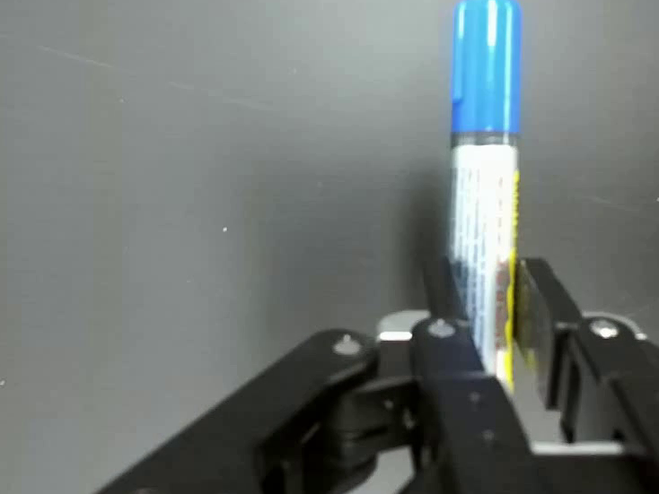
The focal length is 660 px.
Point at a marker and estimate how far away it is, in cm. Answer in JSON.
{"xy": [487, 13], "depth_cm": 16.8}
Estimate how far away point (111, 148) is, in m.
0.276
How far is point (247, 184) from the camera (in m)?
0.276
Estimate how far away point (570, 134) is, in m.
0.278
